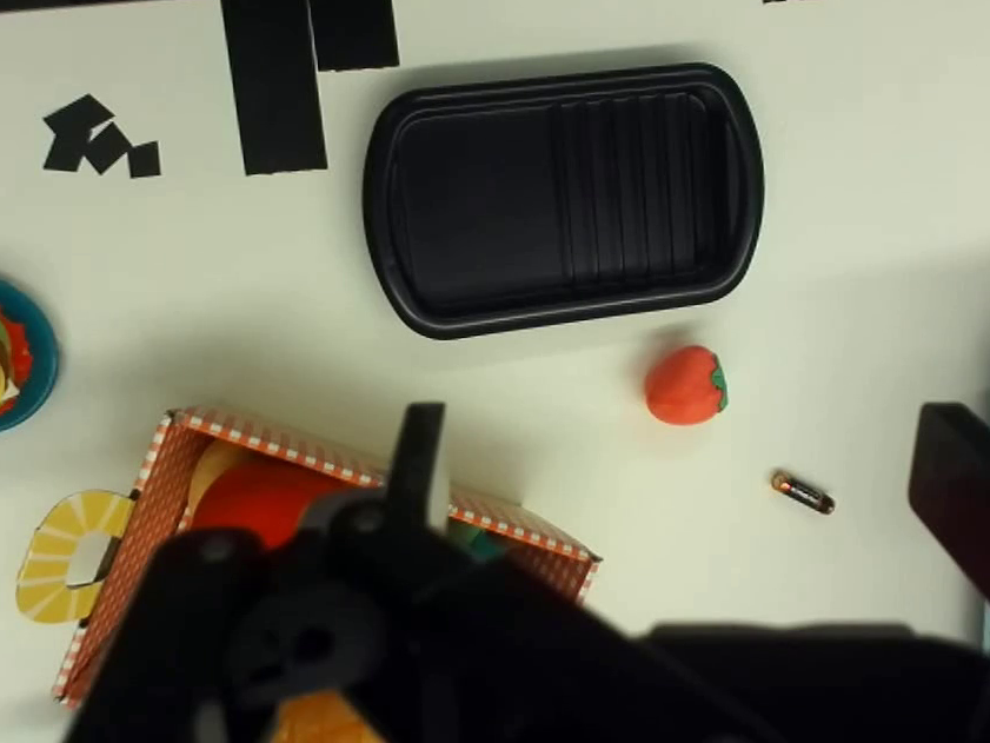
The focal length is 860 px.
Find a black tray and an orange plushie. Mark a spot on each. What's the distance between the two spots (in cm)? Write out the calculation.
Black tray: at (480, 209), depth ≈ 54.9 cm
Orange plushie: at (683, 385), depth ≈ 56.3 cm
Difference in the image plane ≈ 17.4 cm
Depth difference = 56.3 − 54.9 = 1.4 cm
Straight-line distance = √(difference in the image plane² + depth difference²) = √(17.4² + 1.4²) = 17.5 cm
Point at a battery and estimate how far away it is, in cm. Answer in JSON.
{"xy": [803, 492], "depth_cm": 63.8}
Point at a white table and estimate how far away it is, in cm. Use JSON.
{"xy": [929, 190], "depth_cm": 60.4}
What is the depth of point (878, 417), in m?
0.640
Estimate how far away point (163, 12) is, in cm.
51.0
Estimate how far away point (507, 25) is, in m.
0.536
